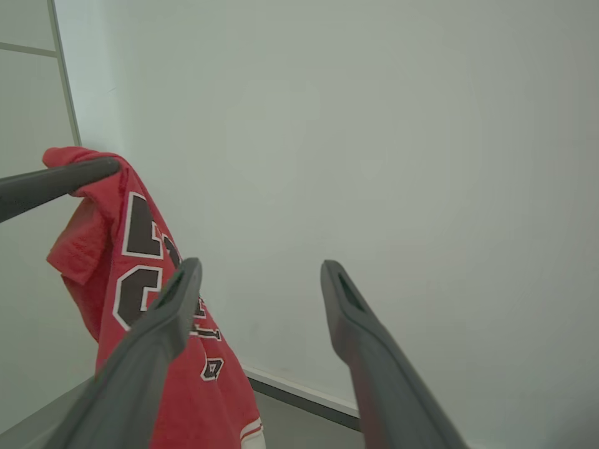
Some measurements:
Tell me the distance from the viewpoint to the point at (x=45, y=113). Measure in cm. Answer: Roughly 66.1 cm
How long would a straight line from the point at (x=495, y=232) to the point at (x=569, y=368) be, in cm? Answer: Roughly 24.4 cm
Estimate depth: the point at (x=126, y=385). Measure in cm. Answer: Roughly 5.9 cm
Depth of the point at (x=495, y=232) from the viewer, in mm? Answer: Roughly 489 mm
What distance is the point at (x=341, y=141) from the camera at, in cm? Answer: Roughly 56.1 cm
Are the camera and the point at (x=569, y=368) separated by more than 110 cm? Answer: Nope
